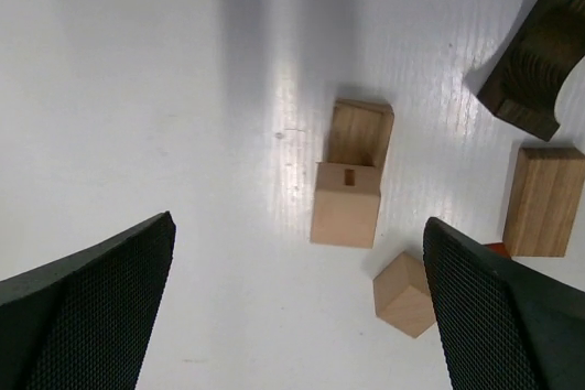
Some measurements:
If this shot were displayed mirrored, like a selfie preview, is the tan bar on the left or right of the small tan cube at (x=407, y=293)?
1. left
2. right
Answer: 1. left
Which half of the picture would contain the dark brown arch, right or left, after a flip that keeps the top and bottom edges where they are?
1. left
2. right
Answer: 1. left
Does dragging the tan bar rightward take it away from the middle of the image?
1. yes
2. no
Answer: 1. yes
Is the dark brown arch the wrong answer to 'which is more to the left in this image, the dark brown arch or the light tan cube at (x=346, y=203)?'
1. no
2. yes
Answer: 2. yes
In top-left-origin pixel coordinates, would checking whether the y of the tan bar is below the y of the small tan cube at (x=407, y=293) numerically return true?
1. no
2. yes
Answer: 2. yes
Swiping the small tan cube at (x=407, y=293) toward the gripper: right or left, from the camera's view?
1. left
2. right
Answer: 1. left
